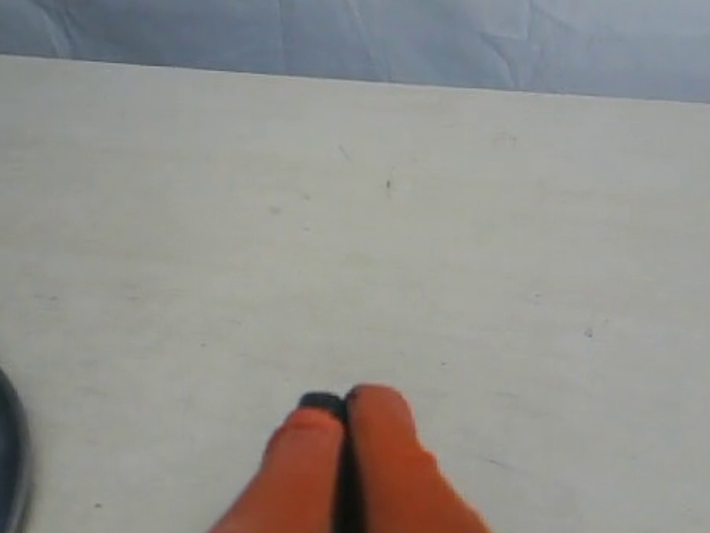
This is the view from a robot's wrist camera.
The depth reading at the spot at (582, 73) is seventy-one centimetres.
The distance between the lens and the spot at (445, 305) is forty centimetres.
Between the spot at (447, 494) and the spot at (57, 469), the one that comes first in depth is the spot at (447, 494).
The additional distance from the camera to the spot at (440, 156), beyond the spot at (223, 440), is twenty centimetres.
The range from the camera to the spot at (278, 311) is forty centimetres.
